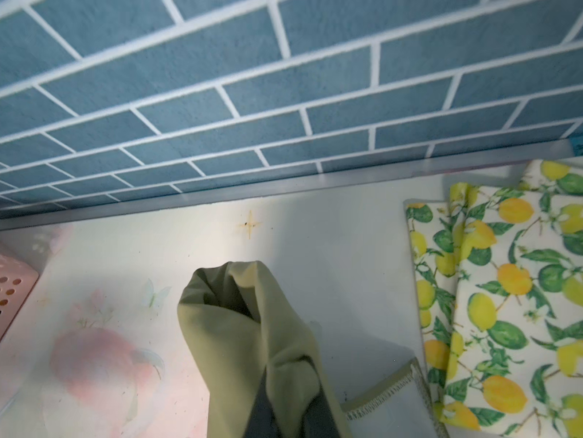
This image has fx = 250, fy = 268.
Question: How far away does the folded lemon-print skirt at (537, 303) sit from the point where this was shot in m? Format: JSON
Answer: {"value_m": 0.186}

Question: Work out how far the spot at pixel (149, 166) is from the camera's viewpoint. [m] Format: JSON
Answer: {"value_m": 0.318}

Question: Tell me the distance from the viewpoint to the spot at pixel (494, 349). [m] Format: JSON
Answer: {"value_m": 0.182}

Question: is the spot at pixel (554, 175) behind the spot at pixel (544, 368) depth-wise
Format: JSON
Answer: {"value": true}

